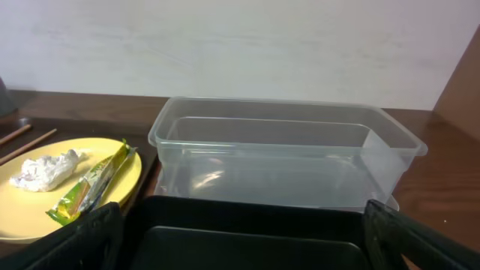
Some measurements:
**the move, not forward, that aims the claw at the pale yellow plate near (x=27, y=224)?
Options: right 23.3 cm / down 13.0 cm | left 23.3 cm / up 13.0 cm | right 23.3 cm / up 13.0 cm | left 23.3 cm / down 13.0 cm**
left 23.3 cm / down 13.0 cm

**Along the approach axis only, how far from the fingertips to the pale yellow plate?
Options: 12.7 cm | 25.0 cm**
12.7 cm

